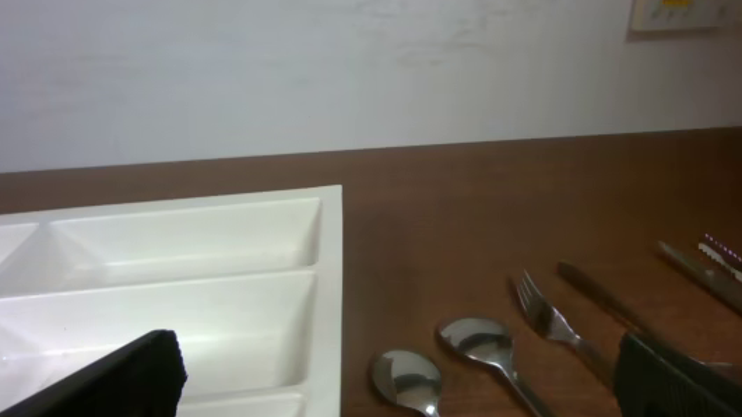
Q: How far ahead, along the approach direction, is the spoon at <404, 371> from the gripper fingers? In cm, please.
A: Approximately 14.9cm
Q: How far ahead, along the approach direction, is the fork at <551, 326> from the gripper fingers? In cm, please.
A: Approximately 18.2cm
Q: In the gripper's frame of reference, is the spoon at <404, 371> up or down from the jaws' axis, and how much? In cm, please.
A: 16.3cm down
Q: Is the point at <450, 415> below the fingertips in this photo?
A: Yes
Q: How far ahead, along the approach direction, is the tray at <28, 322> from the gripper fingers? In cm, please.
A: Approximately 17.6cm
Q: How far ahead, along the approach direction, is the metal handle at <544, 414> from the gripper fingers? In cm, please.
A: Approximately 11.4cm
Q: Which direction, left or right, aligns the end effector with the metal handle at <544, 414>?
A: Right
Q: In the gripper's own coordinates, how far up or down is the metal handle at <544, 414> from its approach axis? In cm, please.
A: 16.0cm down
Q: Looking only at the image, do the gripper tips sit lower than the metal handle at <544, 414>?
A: No
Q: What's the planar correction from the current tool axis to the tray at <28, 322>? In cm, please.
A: 26.0cm to the left / 14.9cm down
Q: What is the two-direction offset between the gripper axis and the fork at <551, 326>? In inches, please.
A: 4.4in to the right / 6.1in down
